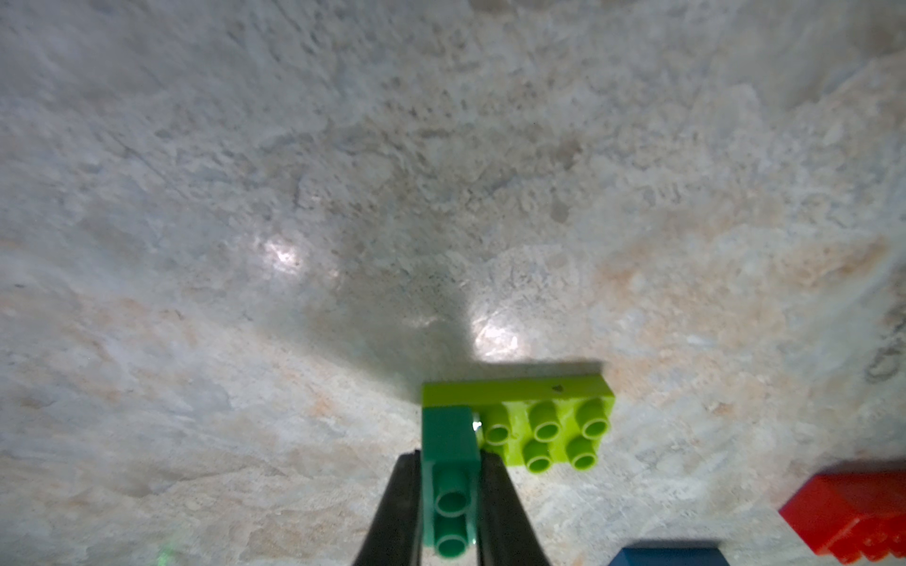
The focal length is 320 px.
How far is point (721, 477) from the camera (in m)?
0.15
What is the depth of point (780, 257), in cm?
9.5
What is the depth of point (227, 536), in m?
0.14
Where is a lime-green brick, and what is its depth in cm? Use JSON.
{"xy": [545, 419], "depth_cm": 10.0}
